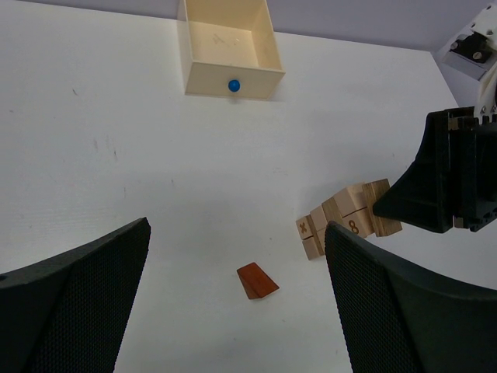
Quick one: depth of the box at pixel (228, 47)?
Answer: About 55.4 cm.
Jaw opening for the reddish brown wood block at pixel (258, 284)?
Answer: About 3.5 cm.
Say the depth of the reddish brown wood block at pixel (258, 284).
Answer: About 38.9 cm.
Q: distance between the box at pixel (228, 47) and the reddish brown wood block at pixel (258, 284)?
Answer: About 41.8 cm.
